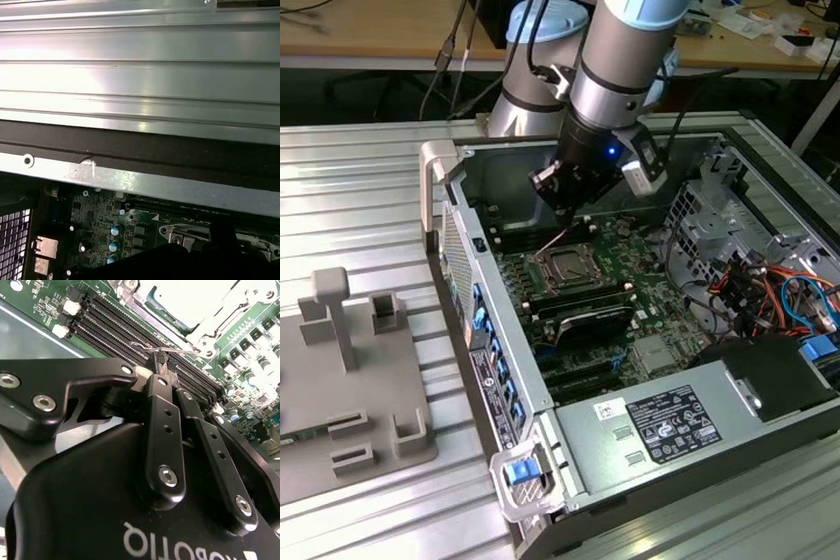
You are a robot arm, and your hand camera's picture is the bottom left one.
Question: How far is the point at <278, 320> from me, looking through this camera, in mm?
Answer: 167 mm

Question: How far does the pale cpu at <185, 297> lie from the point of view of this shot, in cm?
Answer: 15.5 cm

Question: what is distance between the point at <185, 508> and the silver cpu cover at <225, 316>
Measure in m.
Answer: 0.144 m

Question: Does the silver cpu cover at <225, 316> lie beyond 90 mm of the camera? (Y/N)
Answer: Y

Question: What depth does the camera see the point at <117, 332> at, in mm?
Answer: 179 mm

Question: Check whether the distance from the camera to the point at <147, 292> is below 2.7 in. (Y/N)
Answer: N

